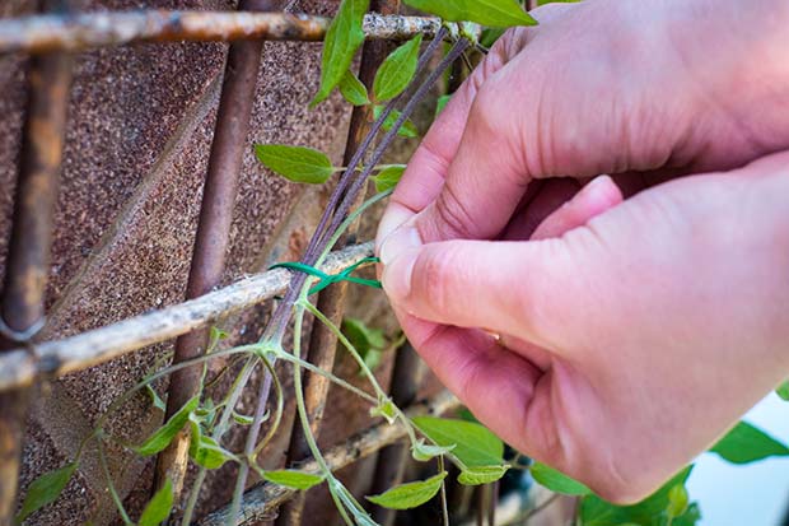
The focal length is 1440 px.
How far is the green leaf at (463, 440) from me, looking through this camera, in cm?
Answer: Approximately 45.3 cm.
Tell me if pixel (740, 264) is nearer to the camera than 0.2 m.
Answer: no
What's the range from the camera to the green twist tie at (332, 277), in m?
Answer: Roughly 0.398 m.
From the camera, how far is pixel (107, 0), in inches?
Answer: Roughly 14.3 in from the viewpoint.
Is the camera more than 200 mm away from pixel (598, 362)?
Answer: yes
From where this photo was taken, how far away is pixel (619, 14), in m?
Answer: Pixel (619, 14) sits about 0.369 m away.
